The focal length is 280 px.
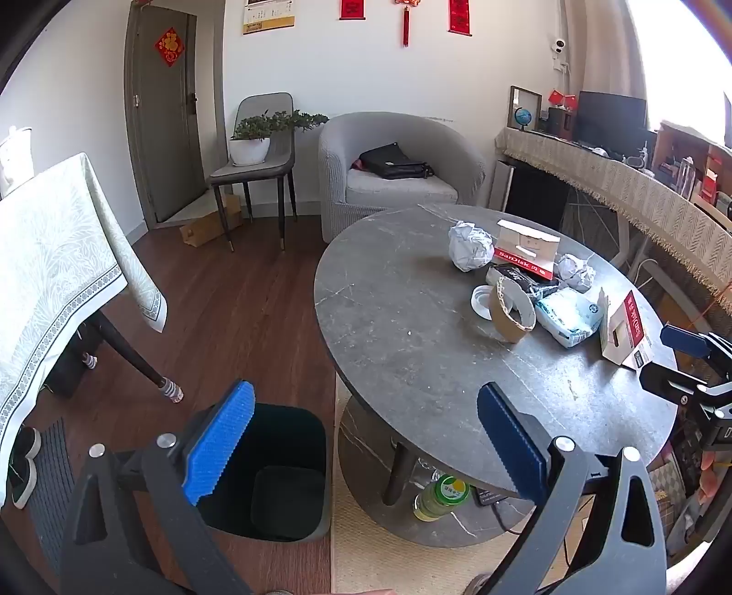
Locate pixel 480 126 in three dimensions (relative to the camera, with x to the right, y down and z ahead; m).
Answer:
(0.725, -1.098, 1.379)

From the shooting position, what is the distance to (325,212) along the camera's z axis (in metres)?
1.131

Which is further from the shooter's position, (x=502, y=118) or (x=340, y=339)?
(x=502, y=118)

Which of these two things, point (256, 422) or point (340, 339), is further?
point (256, 422)

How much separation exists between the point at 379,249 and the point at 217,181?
3.975 ft

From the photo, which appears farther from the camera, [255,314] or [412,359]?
[255,314]

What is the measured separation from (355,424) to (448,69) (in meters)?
1.804

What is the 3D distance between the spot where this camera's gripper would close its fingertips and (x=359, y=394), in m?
0.053

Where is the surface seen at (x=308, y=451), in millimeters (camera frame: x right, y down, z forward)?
(-114, 304, 516)

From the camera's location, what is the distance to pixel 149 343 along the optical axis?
857 millimetres

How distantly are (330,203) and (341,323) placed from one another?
0.962m

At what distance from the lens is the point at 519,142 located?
1231 millimetres

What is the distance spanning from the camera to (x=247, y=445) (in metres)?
0.498

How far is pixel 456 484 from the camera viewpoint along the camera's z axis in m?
0.310

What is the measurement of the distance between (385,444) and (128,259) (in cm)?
64.4

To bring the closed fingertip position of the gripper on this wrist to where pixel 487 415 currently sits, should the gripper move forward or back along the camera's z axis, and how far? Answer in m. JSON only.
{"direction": "back", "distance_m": 0.036}

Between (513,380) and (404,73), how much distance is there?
1709 millimetres

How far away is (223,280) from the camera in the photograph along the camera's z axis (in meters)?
1.184

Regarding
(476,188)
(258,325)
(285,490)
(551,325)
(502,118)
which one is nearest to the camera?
(551,325)

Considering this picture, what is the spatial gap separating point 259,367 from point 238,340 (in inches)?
6.18

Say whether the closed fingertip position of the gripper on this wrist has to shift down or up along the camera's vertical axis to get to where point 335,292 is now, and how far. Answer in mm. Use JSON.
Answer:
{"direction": "up", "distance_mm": 45}

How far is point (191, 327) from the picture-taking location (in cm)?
93.7

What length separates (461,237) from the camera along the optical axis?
275mm

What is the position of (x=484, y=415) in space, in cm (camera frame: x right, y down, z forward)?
(4.7, 4.4, 9.7)

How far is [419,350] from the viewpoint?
209 mm

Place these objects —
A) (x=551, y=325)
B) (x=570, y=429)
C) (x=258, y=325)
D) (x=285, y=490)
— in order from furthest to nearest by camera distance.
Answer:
(x=258, y=325) → (x=285, y=490) → (x=551, y=325) → (x=570, y=429)

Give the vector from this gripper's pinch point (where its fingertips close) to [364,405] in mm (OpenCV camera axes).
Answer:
(1, 32, 47)
